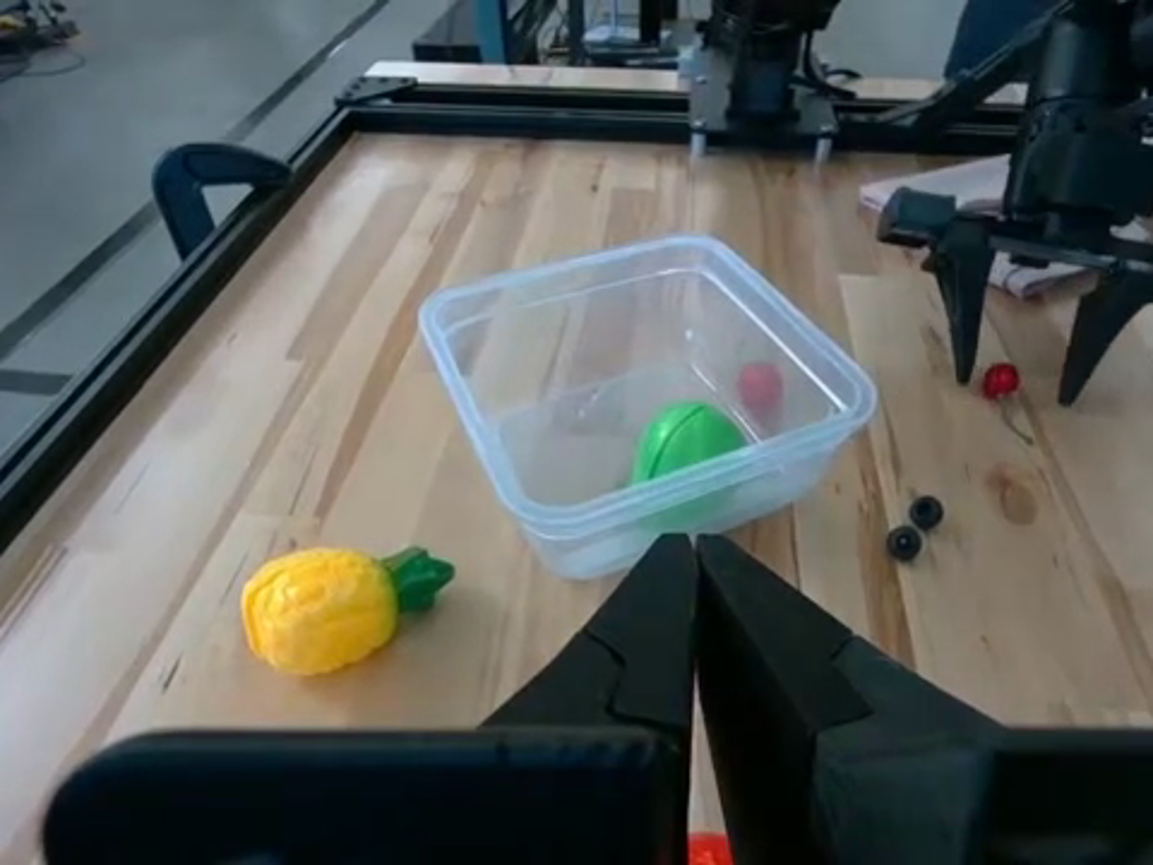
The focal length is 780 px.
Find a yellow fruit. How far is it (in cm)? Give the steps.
Position in the image: (327, 597)
Edges: (345, 551), (345, 664)
Span in pixels = 664 - 551 = 113 px
Actual span ≈ 4.3 cm
Distance = focal length * actual span / span in pixels = 780 * 4.3 / 113 = 29.7 cm
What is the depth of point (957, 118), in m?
0.655
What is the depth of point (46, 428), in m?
0.393
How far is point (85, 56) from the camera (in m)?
3.704
